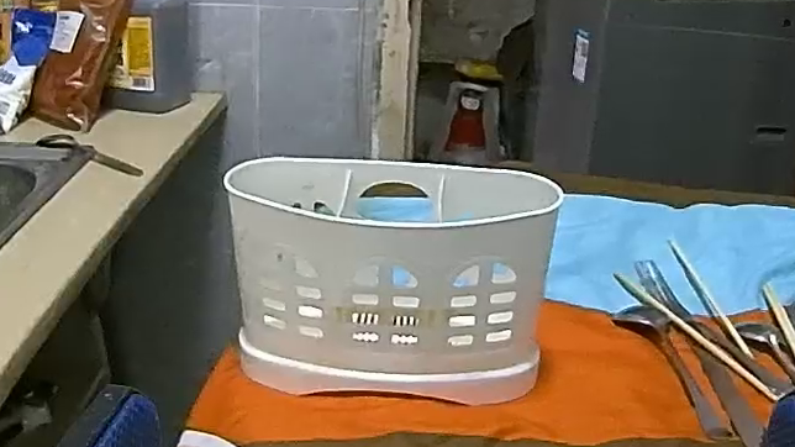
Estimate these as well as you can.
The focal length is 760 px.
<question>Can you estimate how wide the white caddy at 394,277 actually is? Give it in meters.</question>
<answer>approx. 0.179 meters</answer>
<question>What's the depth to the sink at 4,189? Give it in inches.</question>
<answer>approx. 29.1 inches</answer>
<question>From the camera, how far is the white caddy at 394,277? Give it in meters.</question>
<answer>approx. 0.404 meters</answer>
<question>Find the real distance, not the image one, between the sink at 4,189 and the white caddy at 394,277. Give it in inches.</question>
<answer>approx. 22.8 inches</answer>
